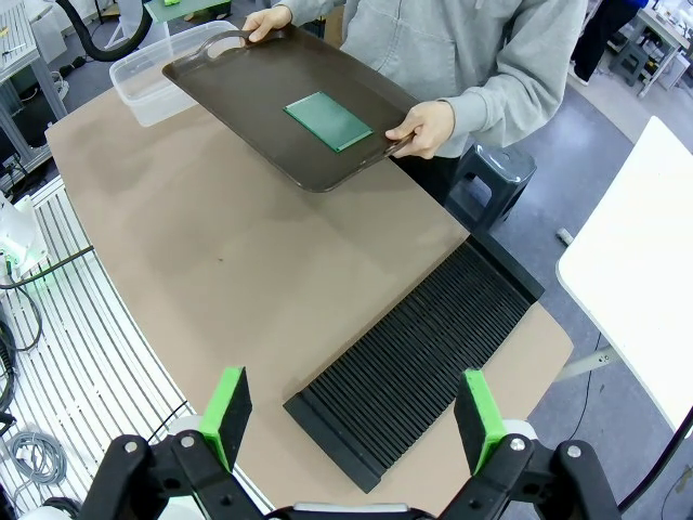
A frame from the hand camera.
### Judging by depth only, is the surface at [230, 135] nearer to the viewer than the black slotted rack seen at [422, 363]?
no

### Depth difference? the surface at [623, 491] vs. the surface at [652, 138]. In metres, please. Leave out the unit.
0.261

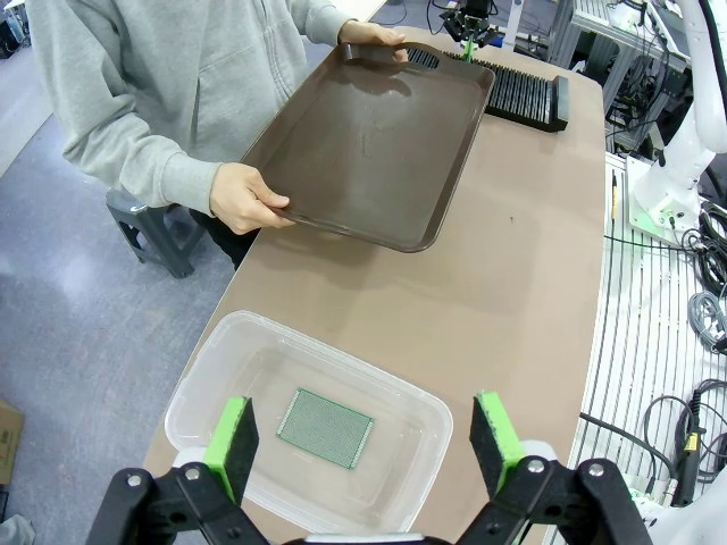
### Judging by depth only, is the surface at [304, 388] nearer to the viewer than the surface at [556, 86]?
yes

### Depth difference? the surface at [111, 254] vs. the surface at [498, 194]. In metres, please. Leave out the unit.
0.943

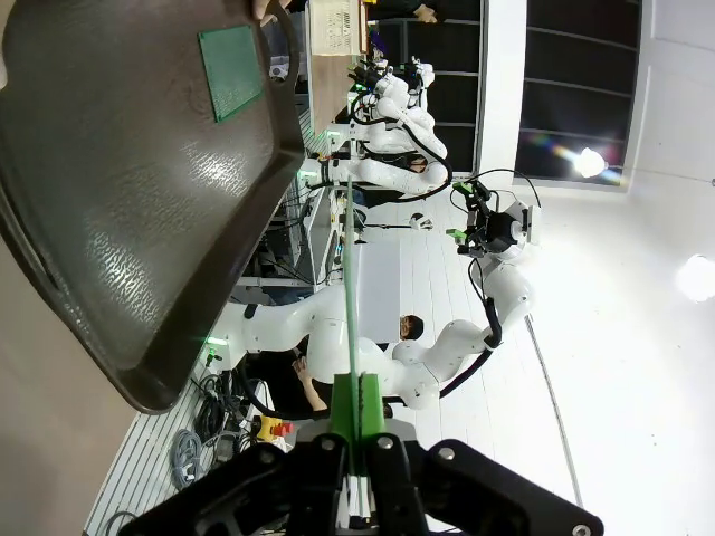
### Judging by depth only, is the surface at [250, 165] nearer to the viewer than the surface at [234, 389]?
yes

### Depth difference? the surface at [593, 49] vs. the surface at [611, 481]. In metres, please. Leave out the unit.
1.796

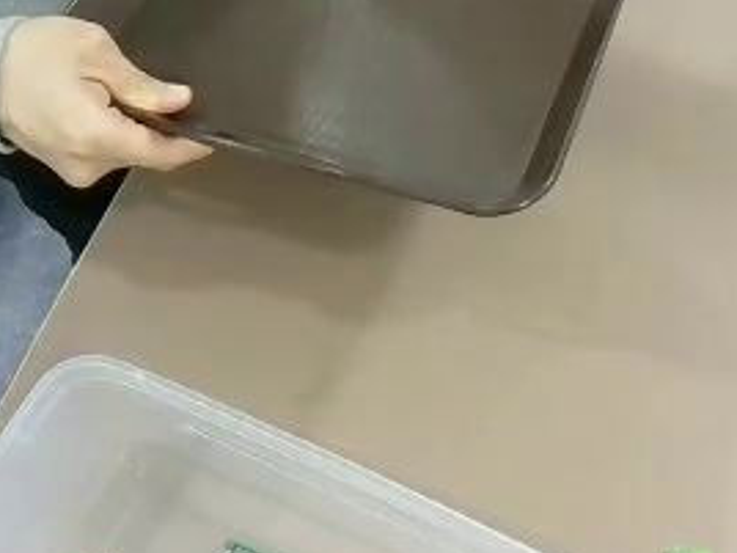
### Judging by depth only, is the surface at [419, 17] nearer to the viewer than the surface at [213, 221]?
yes

